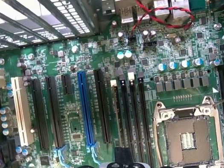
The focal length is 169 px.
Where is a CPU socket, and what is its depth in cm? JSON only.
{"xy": [188, 140], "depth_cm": 20.1}
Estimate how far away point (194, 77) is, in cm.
19.8
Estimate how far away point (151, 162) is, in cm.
20.4
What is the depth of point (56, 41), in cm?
21.1
